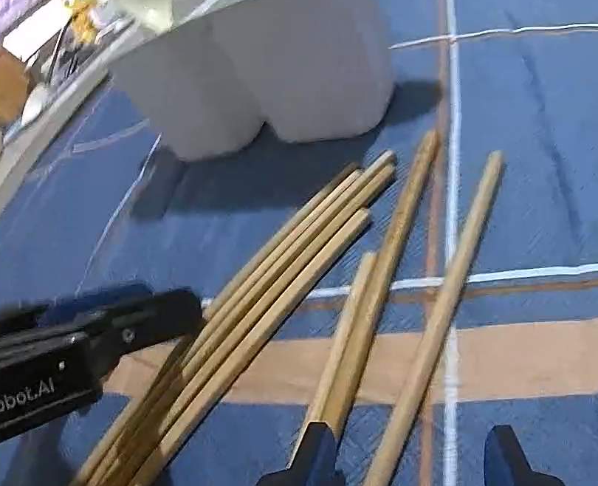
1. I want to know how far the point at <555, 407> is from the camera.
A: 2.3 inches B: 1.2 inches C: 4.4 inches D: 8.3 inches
C
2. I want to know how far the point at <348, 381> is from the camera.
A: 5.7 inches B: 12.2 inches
A
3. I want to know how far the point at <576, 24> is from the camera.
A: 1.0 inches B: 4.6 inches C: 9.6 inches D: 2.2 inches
C
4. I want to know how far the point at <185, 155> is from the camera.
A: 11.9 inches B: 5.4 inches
A
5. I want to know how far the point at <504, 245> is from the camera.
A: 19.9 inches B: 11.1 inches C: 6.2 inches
C
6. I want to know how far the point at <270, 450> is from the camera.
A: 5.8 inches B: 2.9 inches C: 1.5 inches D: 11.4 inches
A
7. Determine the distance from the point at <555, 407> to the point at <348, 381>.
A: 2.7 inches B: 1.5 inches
A
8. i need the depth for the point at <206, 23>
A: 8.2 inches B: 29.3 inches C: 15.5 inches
A
